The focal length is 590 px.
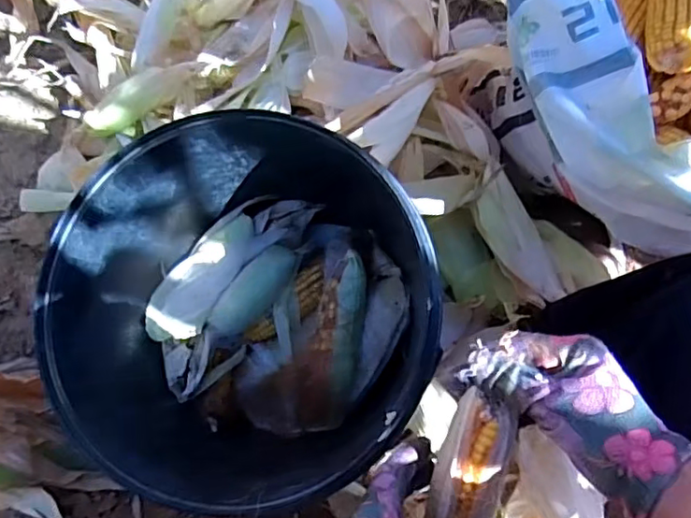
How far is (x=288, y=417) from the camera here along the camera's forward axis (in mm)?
700

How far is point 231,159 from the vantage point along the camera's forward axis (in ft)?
1.816

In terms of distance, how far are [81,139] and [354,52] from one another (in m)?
0.428

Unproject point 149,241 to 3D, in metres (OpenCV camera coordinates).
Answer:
(-0.200, -0.018, 0.605)

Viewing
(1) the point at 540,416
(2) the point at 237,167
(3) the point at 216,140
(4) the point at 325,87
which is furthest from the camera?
(4) the point at 325,87

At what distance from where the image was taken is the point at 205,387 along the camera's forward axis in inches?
25.88

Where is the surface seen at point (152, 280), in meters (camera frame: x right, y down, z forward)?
(-0.204, 0.023, 0.628)

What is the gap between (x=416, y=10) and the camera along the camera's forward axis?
72.2 centimetres

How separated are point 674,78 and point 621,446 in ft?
1.450

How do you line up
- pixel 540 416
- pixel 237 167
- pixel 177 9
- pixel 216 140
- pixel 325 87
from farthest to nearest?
pixel 177 9 > pixel 325 87 > pixel 237 167 > pixel 216 140 > pixel 540 416

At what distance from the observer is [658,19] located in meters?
0.580

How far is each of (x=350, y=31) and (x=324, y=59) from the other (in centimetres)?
5.5

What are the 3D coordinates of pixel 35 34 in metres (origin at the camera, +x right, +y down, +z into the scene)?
(-0.499, -0.361, 0.955)

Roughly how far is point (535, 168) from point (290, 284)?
1.075 ft

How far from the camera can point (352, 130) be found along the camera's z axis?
2.263ft

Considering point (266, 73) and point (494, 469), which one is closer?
point (494, 469)

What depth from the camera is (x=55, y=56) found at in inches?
40.68

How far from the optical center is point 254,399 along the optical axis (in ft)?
2.275

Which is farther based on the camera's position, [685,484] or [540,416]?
[540,416]

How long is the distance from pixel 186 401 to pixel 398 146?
0.381m

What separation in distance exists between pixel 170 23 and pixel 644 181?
0.656 m

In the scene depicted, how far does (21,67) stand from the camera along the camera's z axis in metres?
1.053

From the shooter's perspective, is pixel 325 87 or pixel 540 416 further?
pixel 325 87
